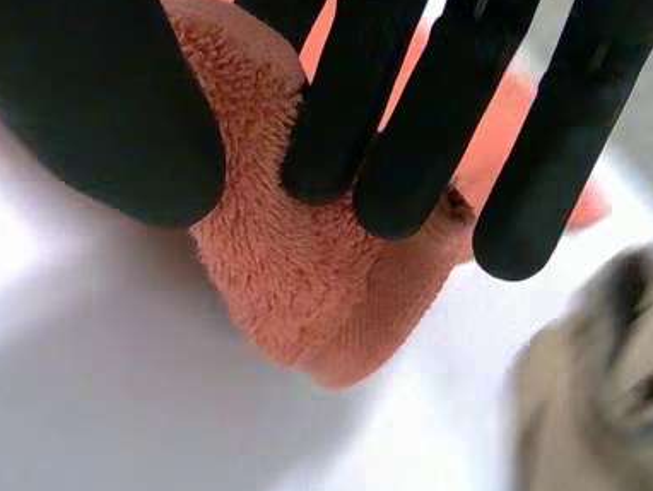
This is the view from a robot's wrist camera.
**What distance is the spot at [429, 394] from the camera at? [cm]**
24

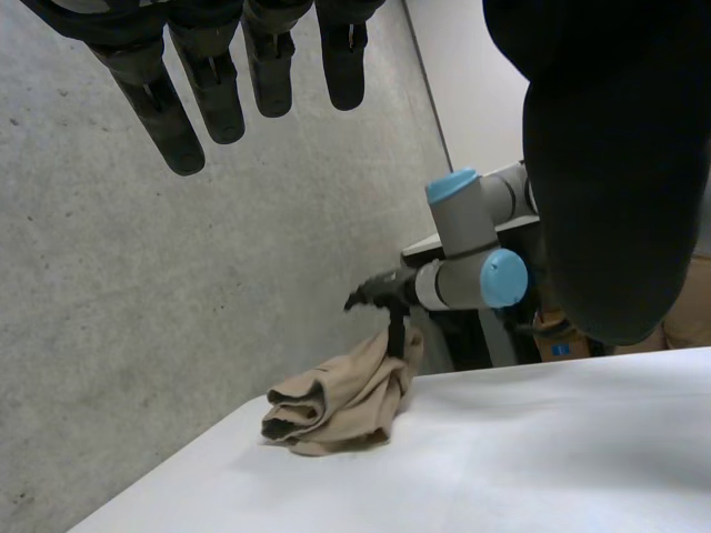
**What distance is the beige garment at [346, 399] from the camera at? [cm]**
62

